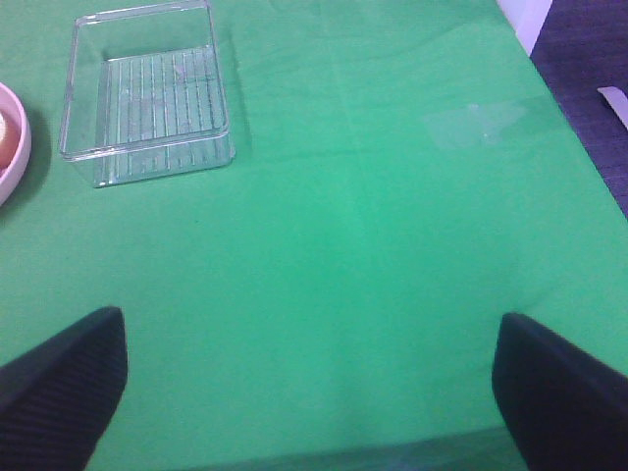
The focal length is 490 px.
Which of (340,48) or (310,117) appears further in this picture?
(340,48)

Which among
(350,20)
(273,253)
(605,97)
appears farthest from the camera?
(605,97)

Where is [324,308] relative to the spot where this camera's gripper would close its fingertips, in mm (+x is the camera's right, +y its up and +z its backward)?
(7, -33, -230)

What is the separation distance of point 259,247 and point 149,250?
85mm

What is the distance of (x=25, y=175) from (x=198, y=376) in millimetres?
247

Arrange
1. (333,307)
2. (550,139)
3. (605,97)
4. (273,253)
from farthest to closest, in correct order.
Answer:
(605,97), (550,139), (273,253), (333,307)

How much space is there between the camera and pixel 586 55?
1444mm

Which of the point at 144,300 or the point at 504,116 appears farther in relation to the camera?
the point at 504,116

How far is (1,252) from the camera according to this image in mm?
385

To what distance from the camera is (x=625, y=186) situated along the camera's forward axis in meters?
1.18

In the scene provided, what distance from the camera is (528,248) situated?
0.37 metres

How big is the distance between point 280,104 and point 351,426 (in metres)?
0.30

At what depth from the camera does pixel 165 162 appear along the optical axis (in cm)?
41.4

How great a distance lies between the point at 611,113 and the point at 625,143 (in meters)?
0.10

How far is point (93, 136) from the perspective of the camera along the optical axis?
451 millimetres

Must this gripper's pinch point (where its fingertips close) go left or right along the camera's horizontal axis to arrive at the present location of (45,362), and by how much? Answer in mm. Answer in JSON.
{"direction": "left", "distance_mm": 48}

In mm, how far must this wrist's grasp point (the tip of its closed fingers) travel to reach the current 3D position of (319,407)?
212

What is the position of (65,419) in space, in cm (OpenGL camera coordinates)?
(-4.6, -3.7, -9.2)

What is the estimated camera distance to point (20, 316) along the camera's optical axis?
1.163 ft

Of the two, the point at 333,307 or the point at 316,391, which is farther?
the point at 333,307

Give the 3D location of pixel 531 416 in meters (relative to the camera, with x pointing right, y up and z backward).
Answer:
(0.046, -0.042, -0.105)

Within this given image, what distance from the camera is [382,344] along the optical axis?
334 millimetres

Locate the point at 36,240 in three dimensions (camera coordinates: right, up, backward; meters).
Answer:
(-0.218, -0.018, -0.390)

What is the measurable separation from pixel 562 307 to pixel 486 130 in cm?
17.5

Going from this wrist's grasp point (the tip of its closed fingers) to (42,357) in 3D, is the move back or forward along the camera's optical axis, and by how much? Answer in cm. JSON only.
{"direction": "back", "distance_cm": 3.1}

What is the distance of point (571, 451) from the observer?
0.09m

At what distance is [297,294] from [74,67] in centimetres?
29.6
